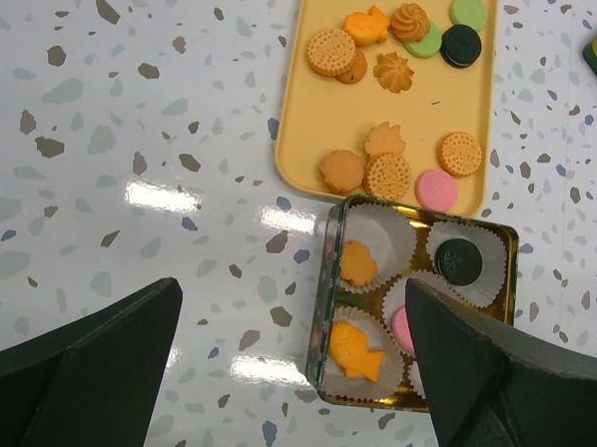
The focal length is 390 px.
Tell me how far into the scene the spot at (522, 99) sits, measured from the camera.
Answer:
~17 inches
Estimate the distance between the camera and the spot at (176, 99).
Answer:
~14 inches
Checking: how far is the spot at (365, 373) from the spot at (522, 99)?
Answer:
~14 inches
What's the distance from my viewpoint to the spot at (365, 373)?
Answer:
~13 inches
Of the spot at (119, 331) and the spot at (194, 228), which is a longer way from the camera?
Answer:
the spot at (194, 228)
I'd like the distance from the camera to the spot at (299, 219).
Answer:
~14 inches
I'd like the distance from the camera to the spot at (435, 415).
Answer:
~4 inches
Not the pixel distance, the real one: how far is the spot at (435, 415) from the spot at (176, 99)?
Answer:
~13 inches
